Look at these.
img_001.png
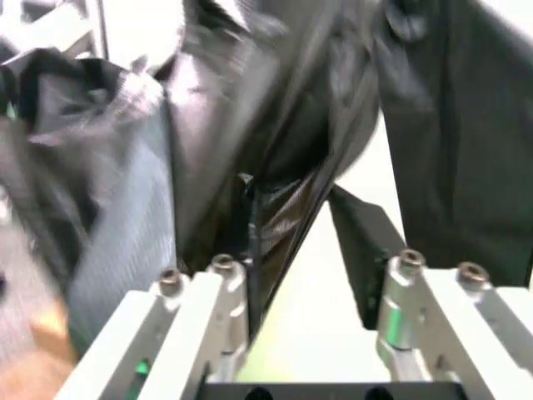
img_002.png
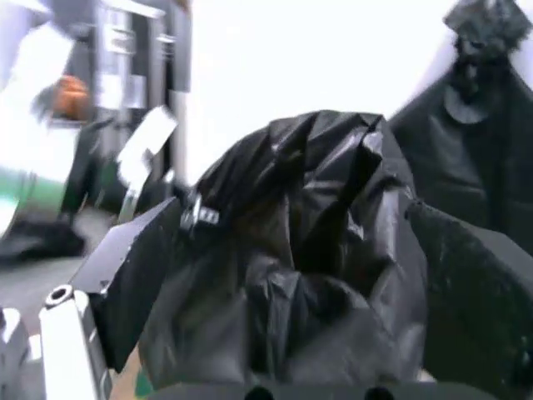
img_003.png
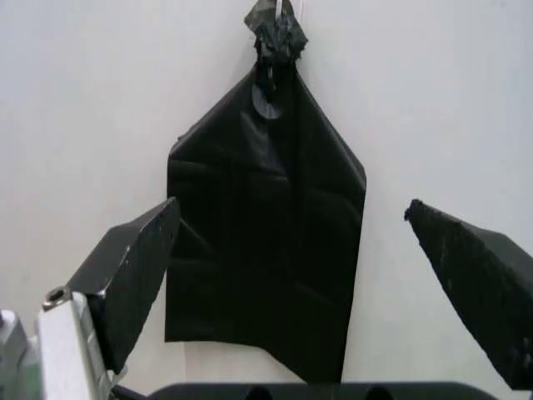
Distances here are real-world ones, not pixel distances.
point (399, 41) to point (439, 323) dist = 12.7 in
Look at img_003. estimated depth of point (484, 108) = 14.4 in
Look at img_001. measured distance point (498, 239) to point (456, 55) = 7.0 in
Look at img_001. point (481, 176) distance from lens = 13.0 in
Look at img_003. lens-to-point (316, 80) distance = 16.2 in
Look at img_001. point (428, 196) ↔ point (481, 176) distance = 2.4 in
